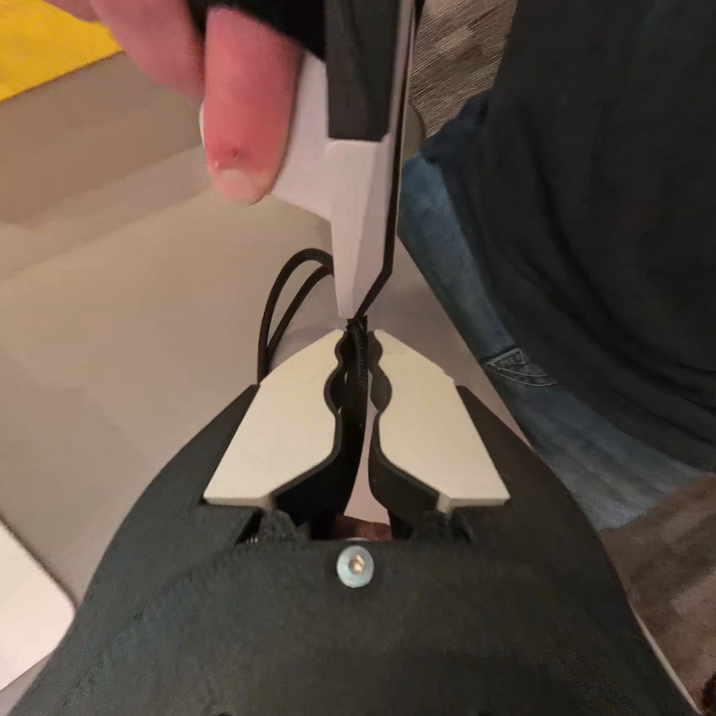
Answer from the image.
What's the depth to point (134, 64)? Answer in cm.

approximately 24.1 cm

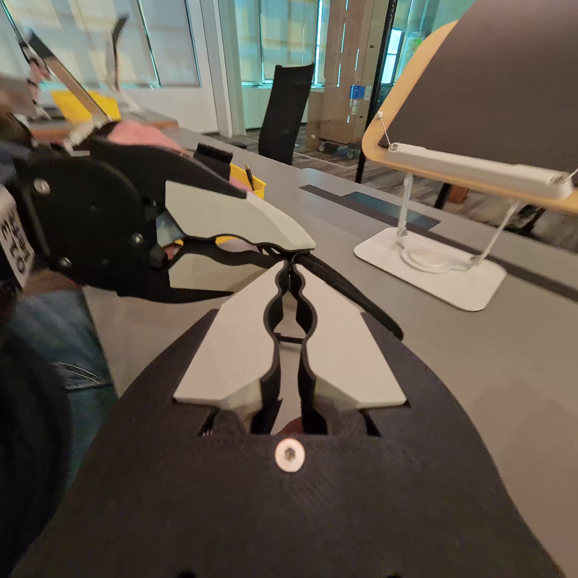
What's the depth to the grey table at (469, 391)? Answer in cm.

approximately 26.4 cm

